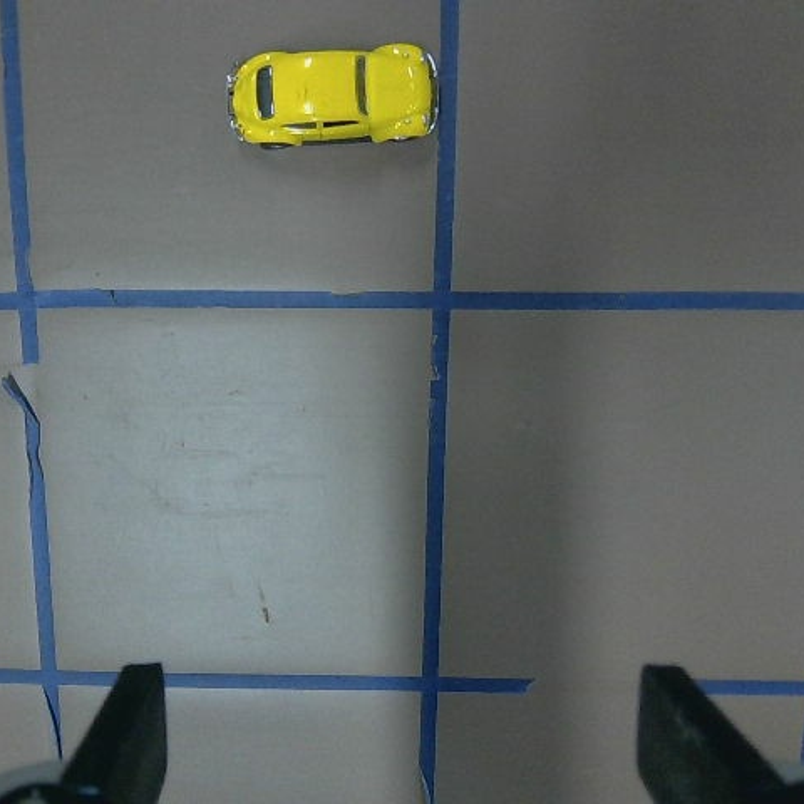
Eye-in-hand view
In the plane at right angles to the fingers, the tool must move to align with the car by 0.9 in left and 7.4 in up.
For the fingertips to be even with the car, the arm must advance 10.3 in.
